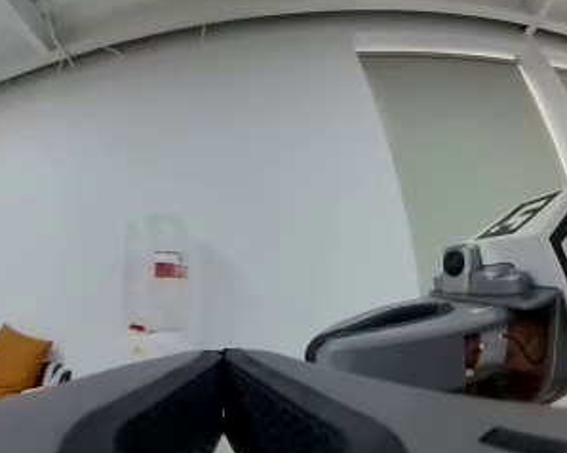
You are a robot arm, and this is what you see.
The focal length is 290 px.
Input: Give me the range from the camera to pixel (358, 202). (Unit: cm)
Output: 143.2 centimetres
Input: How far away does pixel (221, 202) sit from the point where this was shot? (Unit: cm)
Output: 141.4 centimetres
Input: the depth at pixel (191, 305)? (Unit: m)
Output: 1.178 metres
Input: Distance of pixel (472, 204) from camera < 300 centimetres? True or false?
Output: true
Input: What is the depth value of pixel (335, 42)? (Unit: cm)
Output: 175.6 centimetres
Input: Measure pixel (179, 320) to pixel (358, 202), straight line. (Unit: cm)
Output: 98.8 centimetres
